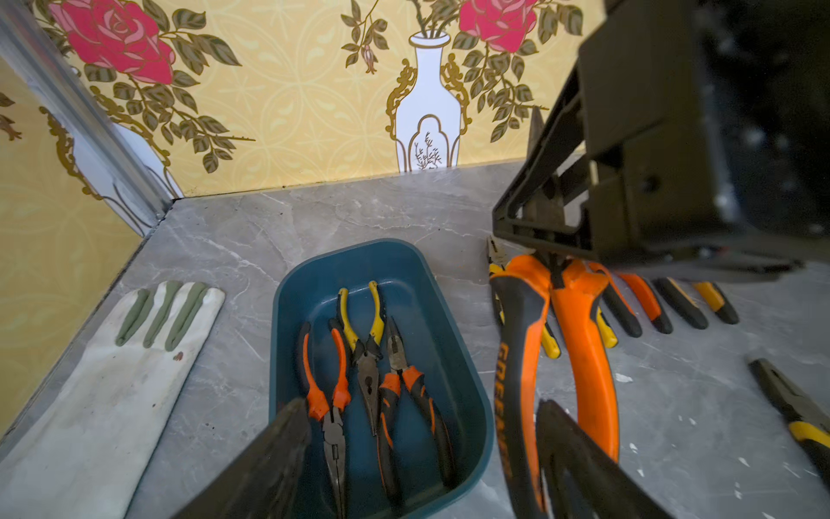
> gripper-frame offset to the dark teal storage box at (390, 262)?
3 centimetres to the left, 9 centimetres down, 26 centimetres forward
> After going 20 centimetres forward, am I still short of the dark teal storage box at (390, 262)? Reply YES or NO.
YES
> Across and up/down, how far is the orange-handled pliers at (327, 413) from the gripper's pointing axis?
8 centimetres to the left, 16 centimetres down
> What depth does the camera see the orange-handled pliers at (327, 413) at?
27 centimetres
